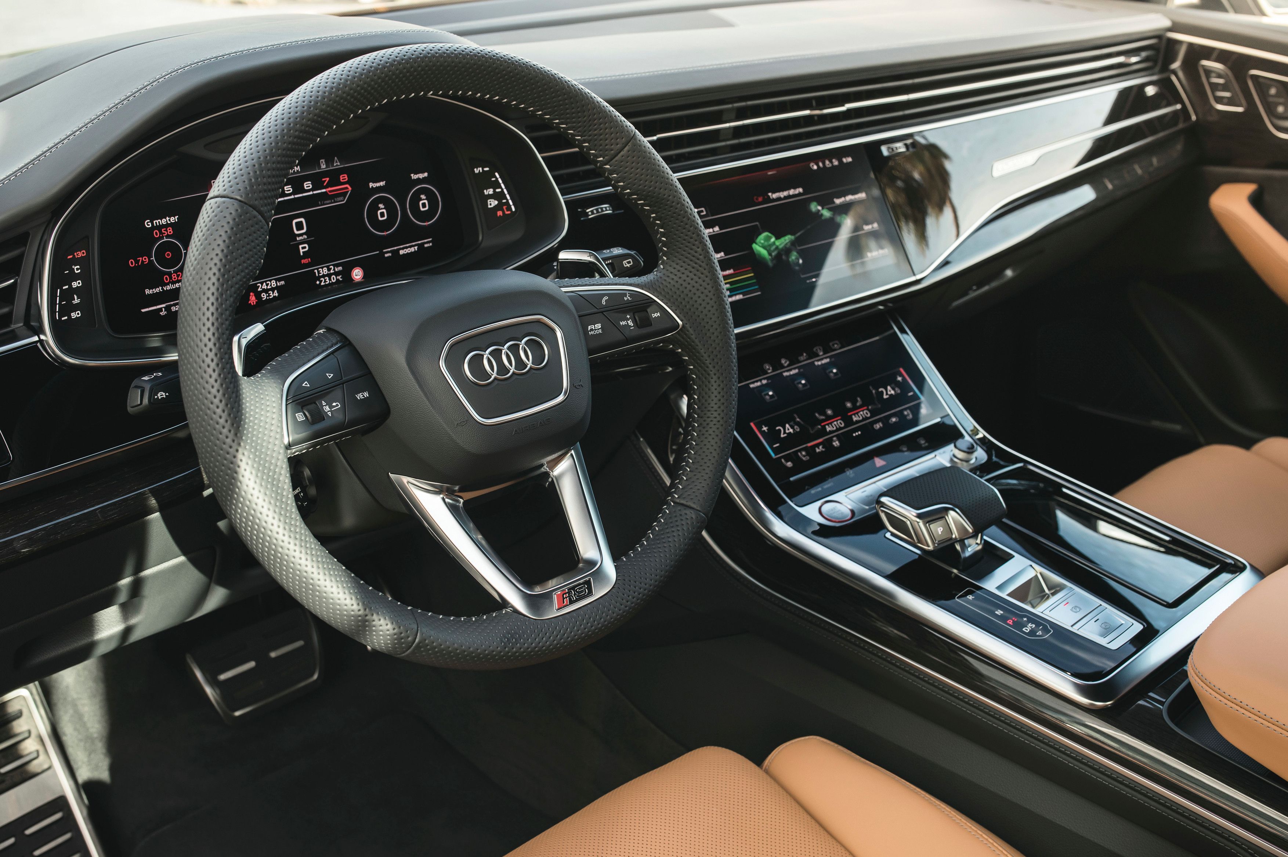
<question>Nearer to camera: the perforated leather steering wheel rim seen at (255, 399), or the gear selector lever seen at (942, 510)?</question>
<answer>That would be the perforated leather steering wheel rim.</answer>
<question>What's the distance to the center console seen at (962, 516) from the camera position, in millimetres?</question>
<answer>That's 961 millimetres.</answer>
<question>Check whether the air vent seen at (842, 111) lies at a greater depth than the steering wheel seen at (451, 378). Yes or no?</question>
<answer>Yes</answer>
<question>Under 2300 millimetres from the camera, the spot at pixel (1038, 133)? Yes or no?</question>
<answer>Yes</answer>
<question>depth of the spot at pixel (473, 439)
(in millimetres)</question>
<answer>Somewhere near 791 millimetres.</answer>
<question>For this image, determine the depth of the spot at pixel (953, 119). (in millimetres)</question>
<answer>The spot at pixel (953, 119) sits about 1270 millimetres away.</answer>
<question>please estimate depth for the spot at pixel (467, 122)
(in millimetres)</question>
<answer>The spot at pixel (467, 122) sits about 941 millimetres away.</answer>
